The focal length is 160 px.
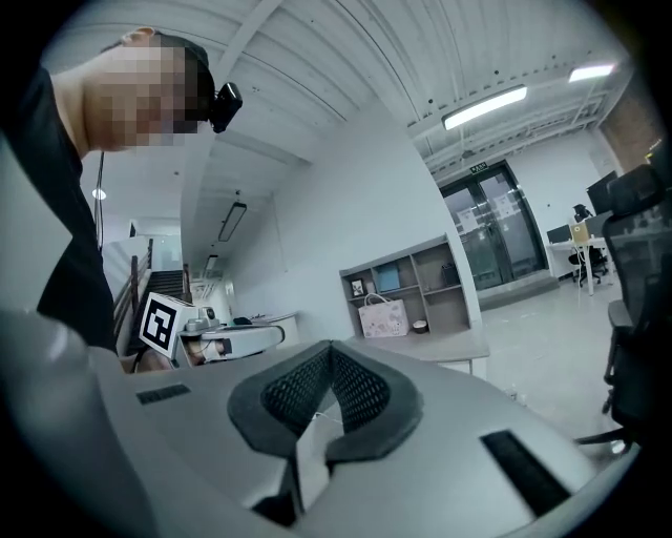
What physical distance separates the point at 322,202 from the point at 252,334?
168.0cm

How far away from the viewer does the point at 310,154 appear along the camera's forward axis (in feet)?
5.64

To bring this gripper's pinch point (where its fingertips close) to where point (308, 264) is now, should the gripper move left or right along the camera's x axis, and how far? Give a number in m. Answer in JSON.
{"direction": "left", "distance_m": 0.307}

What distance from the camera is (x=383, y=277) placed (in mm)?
1193

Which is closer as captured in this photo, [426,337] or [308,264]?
[426,337]

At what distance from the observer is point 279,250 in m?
2.26

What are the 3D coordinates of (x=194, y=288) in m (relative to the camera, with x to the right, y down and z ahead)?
(-5.163, 0.799, 4.689)

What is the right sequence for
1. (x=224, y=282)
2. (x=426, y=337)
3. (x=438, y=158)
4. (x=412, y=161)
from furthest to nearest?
(x=224, y=282), (x=438, y=158), (x=412, y=161), (x=426, y=337)

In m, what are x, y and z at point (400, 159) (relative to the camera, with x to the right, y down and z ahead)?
(0.537, -0.877, 1.088)

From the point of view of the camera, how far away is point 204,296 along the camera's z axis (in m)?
5.15

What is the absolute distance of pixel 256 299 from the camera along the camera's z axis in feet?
9.61

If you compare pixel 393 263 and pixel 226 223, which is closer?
pixel 393 263

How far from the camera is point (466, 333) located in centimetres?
71.7

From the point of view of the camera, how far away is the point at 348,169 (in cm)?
142.3

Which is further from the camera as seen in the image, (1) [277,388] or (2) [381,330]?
(2) [381,330]

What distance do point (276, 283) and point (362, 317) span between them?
1593mm

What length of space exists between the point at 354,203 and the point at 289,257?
46.02 inches

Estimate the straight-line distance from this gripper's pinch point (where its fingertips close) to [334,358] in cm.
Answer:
1.4

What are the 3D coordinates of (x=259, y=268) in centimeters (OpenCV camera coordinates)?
(-137.2, 3.0, 274.0)

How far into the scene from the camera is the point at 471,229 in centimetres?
269.3

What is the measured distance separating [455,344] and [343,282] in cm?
94.9

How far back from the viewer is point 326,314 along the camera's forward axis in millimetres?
1694

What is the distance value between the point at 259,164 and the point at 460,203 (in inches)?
152.79

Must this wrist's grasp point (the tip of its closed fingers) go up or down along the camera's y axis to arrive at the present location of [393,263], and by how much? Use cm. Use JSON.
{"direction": "up", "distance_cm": 8.1}

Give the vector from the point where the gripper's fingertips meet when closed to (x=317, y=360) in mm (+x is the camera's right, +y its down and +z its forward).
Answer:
(-4, 8, -13)

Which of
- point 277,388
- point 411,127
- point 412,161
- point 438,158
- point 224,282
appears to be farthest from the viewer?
point 224,282

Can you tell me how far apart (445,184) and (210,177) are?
4.27m
